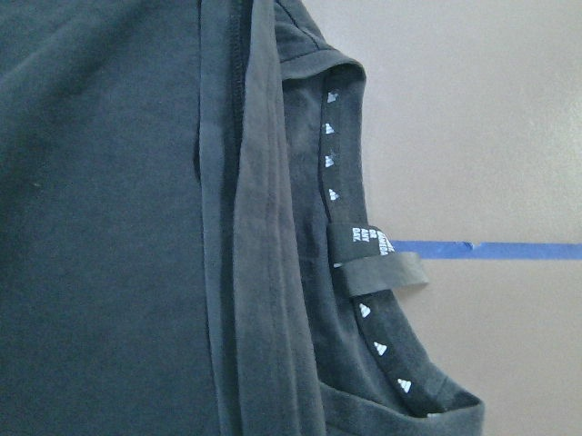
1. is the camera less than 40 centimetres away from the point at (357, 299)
Yes.
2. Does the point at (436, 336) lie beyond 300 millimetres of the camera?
No.
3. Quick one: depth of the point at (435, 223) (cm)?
Around 23.3 centimetres.
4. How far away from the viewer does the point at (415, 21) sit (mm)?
Around 287 millimetres.
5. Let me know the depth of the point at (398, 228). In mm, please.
Around 225 millimetres.
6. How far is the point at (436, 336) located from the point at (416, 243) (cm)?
Around 4.8 centimetres.
